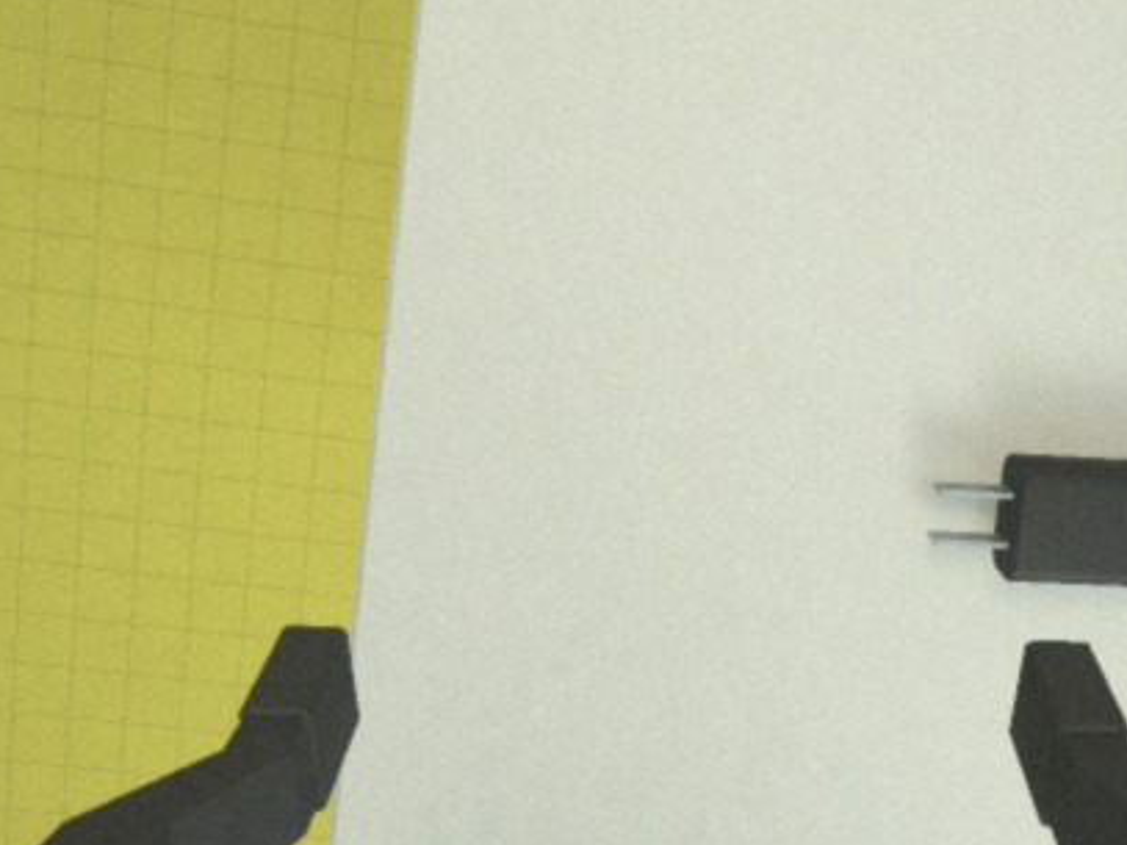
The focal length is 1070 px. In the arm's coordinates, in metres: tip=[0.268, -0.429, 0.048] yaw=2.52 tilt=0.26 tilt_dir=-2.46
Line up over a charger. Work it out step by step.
Charger: pixel (1092, 522)
Where the gripper would land: (653, 430)
Gap right in the picture ~ 0.106 m
Gap up in the picture ~ -0.019 m
Picture right, in the arm's axes = (cos(yaw), sin(yaw)) = (cos(2.52), sin(2.52)) = (-0.813, 0.582)
Picture up, in the arm's axes = (-sin(yaw), cos(yaw)) = (-0.582, -0.813)
Move = gap right * picture right + gap up * picture up = 0.106 * (-0.813, 0.582) + (-0.019) * (-0.582, -0.813) = (-0.075, 0.077) m
Goal = tip + move = (0.268, -0.429) + (-0.075, 0.077) = (0.193, -0.352) m
Distance to move = sqrt((-0.075)**2 + 0.077**2) = 0.107 m
Lined up before the move (within 0.02 m)? 0.107 >= 0.02, so no
